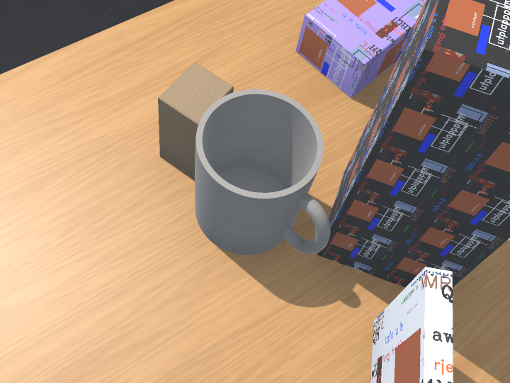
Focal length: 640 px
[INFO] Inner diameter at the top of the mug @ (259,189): 7.6 cm
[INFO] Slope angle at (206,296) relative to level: 0 degrees
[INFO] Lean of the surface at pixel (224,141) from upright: 2 degrees
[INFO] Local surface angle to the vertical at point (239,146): 2 degrees
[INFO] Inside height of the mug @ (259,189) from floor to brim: 9.8 cm
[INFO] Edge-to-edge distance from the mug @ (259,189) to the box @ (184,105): 0.4 cm
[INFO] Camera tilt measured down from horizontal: 62 degrees
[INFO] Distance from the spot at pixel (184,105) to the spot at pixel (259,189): 10.4 cm
